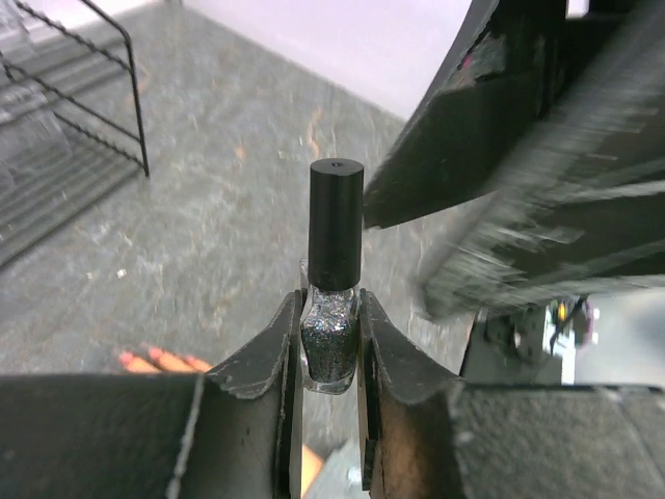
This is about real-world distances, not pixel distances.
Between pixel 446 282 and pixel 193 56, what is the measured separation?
0.70 meters

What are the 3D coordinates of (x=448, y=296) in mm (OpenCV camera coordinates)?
(24, 10, 90)

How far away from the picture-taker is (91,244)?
0.41 metres

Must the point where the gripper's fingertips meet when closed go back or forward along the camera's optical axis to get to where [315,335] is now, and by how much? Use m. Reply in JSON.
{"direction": "back", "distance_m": 0.036}

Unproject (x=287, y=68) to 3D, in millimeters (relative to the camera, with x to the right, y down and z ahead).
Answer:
(-90, -321, 713)

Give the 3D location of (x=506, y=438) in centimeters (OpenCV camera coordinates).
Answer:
(1.3, 1.5, 3.1)

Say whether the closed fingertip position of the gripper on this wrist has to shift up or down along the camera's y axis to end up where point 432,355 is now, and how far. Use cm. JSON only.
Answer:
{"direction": "down", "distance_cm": 9.5}

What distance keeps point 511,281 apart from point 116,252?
0.42 m

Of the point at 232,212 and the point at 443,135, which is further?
the point at 232,212

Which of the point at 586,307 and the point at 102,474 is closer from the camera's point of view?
the point at 102,474

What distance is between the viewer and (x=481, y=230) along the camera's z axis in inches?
3.32

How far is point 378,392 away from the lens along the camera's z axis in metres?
0.07

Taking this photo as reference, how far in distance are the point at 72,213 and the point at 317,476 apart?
35.4 centimetres

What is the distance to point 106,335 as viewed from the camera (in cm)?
36.2

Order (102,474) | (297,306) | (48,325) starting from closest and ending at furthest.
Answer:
(102,474), (297,306), (48,325)

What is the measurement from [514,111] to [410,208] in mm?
46

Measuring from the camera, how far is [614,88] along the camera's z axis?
74 millimetres

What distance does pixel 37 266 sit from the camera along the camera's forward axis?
38.1 centimetres

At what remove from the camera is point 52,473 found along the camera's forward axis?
0.098 ft

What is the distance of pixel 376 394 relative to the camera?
0.07m

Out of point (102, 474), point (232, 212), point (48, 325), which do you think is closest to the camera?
point (102, 474)

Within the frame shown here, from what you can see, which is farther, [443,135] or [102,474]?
[443,135]

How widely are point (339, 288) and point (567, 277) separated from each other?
0.187 feet

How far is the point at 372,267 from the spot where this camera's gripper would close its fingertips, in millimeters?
346

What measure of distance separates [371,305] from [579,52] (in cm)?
10.2

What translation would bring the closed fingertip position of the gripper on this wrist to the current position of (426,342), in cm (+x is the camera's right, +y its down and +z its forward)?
(9.9, 8.3, 30.0)

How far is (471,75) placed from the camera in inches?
4.87
